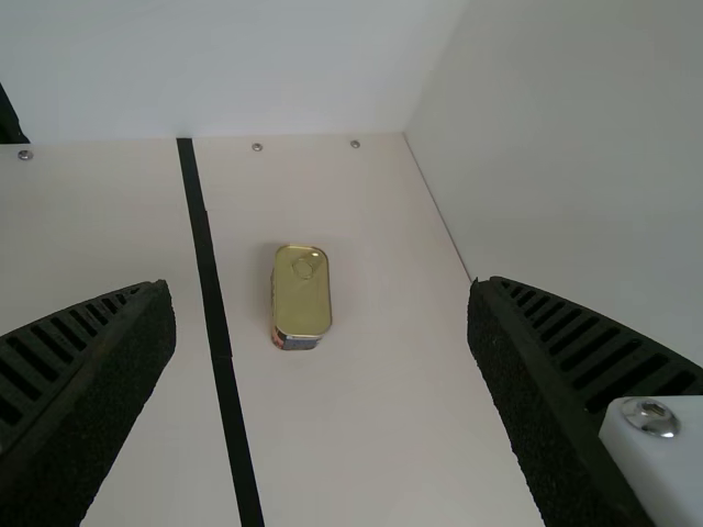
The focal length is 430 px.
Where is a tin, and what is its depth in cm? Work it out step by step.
Pixel: (302, 295)
Endpoints: (301, 245), (301, 349)
Size in the image = 349 - 245 = 104 px
Actual size ≈ 10.6 cm
Depth = focal length × actual size / size in the image = 430 × 10.6 / 104 = 43.8 cm
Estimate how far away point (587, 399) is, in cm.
7.0
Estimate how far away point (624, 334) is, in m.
0.082
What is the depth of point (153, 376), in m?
0.102
